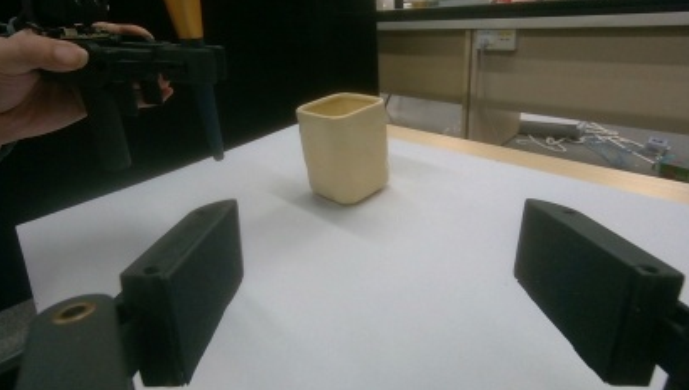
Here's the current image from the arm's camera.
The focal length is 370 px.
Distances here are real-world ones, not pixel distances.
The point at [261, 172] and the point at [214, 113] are 243 millimetres apart.
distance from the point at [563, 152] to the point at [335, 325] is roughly 2150 millimetres
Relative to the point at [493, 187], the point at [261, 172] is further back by 108 millimetres.
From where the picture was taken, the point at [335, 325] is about 279 millimetres away.
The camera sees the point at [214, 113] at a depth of 298 millimetres.
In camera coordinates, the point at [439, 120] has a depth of 2361 millimetres.
